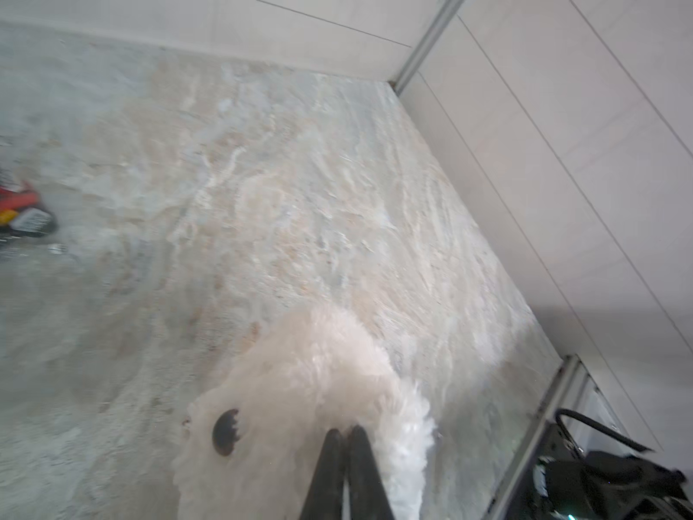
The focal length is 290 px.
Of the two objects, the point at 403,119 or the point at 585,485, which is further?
the point at 403,119

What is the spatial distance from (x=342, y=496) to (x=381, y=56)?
2.539 ft

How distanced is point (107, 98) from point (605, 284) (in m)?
0.844

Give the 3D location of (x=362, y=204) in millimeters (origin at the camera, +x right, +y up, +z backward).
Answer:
(25, 83, -485)

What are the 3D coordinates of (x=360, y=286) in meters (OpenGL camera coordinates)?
(0.018, -0.037, -0.407)

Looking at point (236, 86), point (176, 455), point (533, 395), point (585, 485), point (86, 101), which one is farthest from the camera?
point (533, 395)

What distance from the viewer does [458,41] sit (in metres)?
0.655

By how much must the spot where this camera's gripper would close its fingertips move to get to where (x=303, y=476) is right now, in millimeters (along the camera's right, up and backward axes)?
(-14, -16, -8)

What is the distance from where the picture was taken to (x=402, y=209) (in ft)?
1.763

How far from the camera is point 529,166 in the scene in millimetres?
616

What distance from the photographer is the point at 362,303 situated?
1.307 feet

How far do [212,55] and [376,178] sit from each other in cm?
31.3

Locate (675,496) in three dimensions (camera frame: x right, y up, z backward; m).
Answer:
(0.347, -0.232, -0.294)

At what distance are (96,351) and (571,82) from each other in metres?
0.778

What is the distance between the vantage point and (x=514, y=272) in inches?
26.81

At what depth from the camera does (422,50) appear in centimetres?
69.8

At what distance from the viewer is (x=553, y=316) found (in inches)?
25.35

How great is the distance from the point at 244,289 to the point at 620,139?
655mm

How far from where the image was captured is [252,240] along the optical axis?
35.5cm

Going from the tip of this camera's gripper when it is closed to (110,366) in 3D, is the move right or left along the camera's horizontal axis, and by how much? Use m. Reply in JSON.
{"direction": "left", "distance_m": 0.196}

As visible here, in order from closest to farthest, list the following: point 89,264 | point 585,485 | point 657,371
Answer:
point 89,264 < point 585,485 < point 657,371

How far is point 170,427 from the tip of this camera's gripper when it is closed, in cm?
22.2

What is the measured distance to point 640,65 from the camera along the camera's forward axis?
1.578ft

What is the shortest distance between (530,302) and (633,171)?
0.960 ft

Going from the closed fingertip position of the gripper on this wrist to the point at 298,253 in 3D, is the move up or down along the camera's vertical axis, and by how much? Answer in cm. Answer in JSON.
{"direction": "up", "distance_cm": 6.2}

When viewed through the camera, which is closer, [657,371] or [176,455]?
[176,455]

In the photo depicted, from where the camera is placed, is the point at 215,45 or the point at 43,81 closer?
the point at 43,81
